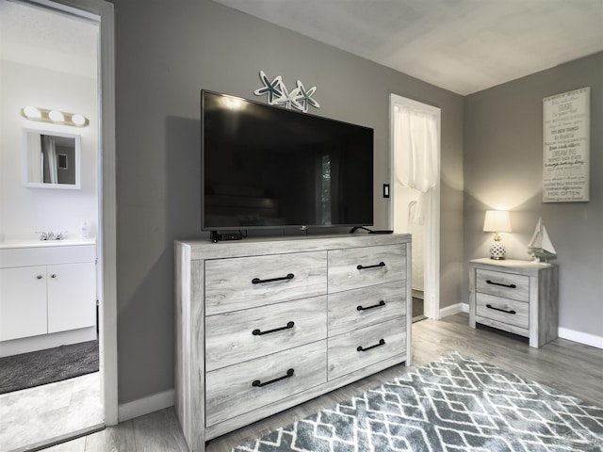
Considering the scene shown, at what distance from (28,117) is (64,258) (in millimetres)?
1355

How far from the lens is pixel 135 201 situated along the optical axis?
5.55 feet

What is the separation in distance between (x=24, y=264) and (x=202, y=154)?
2038mm

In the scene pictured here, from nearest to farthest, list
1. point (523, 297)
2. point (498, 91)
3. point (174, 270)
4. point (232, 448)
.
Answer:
point (232, 448), point (174, 270), point (523, 297), point (498, 91)

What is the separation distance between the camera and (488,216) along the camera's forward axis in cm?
308

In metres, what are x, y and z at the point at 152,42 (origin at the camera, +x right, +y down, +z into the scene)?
(-0.85, -1.04, 1.72)

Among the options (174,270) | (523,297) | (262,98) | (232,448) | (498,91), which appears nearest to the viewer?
(232,448)

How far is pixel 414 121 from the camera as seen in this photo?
2996mm

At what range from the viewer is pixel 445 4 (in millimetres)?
1935

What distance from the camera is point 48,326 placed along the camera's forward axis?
254cm

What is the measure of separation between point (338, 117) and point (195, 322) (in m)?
1.88

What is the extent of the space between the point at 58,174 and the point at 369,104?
2.98 metres

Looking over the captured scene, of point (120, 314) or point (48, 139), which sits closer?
point (120, 314)

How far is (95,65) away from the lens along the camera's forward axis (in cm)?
278

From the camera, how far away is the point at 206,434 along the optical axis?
1428 mm

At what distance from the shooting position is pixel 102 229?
159 centimetres

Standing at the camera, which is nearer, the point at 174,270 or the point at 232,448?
the point at 232,448

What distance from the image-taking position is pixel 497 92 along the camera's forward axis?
10.5ft

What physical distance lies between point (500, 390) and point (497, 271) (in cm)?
126

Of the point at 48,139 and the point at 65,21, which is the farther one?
the point at 48,139

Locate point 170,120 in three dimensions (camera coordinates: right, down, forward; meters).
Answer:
(-0.78, -0.63, 1.79)

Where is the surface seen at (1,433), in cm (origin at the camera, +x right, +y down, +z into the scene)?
(-154, 106, 155)

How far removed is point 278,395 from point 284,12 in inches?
93.0
